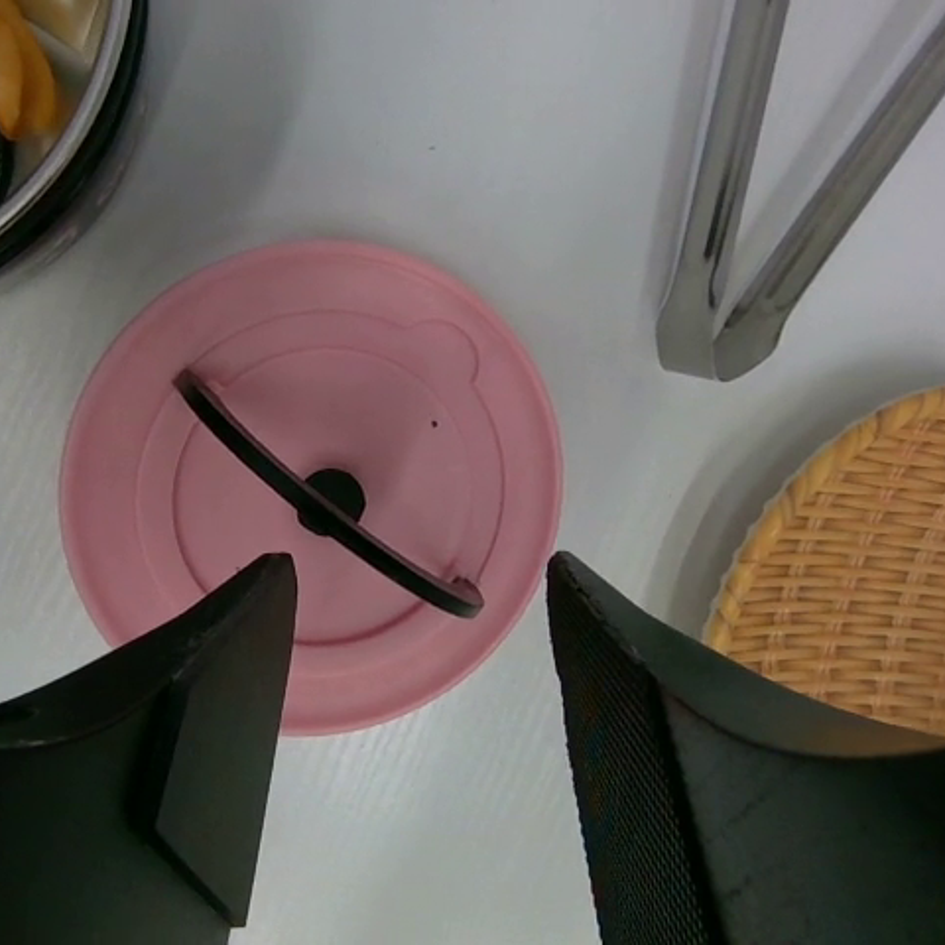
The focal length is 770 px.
- end effector to the woven orange plate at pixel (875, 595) axial: 5.0 centimetres
- forward gap from the jaw tips along the tool axis to the pink round lid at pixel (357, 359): 5.4 centimetres
- the pink round lid left or right of hand: left
- the woven orange plate left or right of hand: right
